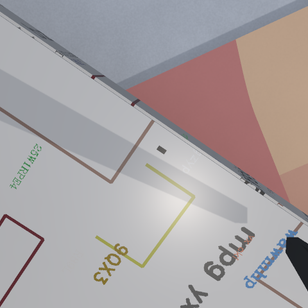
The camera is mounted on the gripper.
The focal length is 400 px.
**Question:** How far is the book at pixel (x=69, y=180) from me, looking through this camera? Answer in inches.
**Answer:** The book at pixel (x=69, y=180) sits about 5.5 inches away.

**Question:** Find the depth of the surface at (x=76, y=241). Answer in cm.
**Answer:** Roughly 14.5 centimetres.

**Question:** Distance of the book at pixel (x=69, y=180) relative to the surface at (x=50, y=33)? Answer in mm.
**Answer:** About 58 millimetres, straight-line.

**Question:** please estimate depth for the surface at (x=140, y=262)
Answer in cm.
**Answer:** Roughly 14.5 centimetres from the viewpoint.

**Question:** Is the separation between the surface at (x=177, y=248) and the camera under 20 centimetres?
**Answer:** yes

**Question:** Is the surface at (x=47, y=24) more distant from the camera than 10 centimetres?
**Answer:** yes

